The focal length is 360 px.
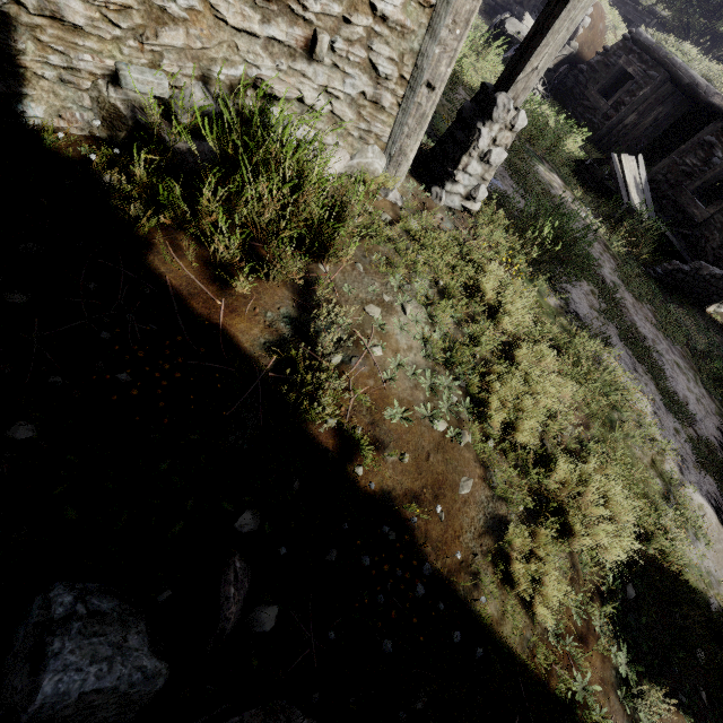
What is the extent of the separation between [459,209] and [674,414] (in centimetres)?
412

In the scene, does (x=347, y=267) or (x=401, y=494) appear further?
(x=347, y=267)

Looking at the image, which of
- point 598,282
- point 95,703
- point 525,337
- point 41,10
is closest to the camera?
point 95,703

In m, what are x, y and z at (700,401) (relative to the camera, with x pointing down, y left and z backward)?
(0.64, -5.41, -5.76)

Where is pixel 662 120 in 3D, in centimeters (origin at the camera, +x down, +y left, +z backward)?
(-759, -947, -1138)

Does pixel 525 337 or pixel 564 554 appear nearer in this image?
pixel 564 554

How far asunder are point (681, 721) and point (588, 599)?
111 centimetres

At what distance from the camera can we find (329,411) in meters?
2.36

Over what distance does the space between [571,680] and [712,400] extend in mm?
5933

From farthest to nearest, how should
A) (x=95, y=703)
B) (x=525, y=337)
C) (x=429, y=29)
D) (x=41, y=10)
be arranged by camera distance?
(x=525, y=337) → (x=429, y=29) → (x=41, y=10) → (x=95, y=703)

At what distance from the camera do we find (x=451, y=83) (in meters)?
7.42

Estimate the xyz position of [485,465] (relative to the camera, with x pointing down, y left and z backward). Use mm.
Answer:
(858, -1016, -2969)

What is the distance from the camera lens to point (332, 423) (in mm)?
2475

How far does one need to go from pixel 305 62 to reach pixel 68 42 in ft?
5.43

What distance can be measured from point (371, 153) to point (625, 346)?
454cm

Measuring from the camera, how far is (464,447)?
295 cm

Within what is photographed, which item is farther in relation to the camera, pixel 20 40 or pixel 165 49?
pixel 165 49

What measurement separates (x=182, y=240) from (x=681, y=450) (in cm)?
575

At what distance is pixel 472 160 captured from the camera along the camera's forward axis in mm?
4512

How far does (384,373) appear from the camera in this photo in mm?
2896

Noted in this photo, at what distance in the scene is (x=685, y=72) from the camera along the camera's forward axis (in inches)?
415

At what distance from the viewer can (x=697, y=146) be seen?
33.1 ft

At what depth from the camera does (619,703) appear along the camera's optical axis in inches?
99.4
